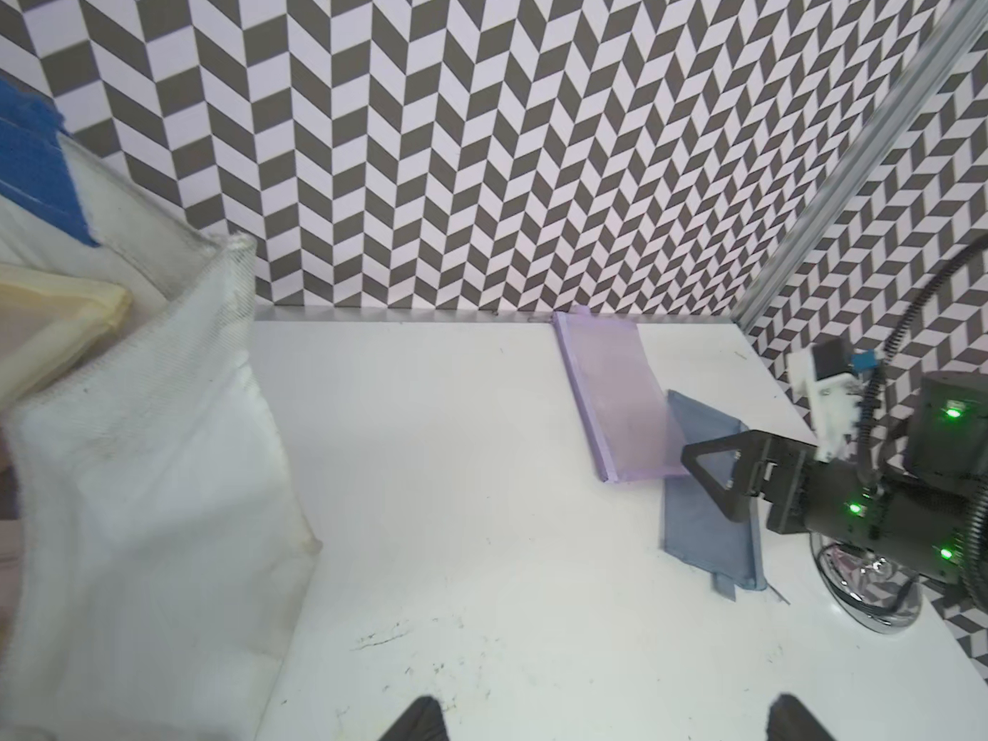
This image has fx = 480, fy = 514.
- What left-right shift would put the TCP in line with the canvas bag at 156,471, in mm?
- Roughly 127 mm left for the canvas bag at 156,471.
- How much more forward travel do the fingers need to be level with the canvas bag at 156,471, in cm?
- Estimated 6.5 cm.
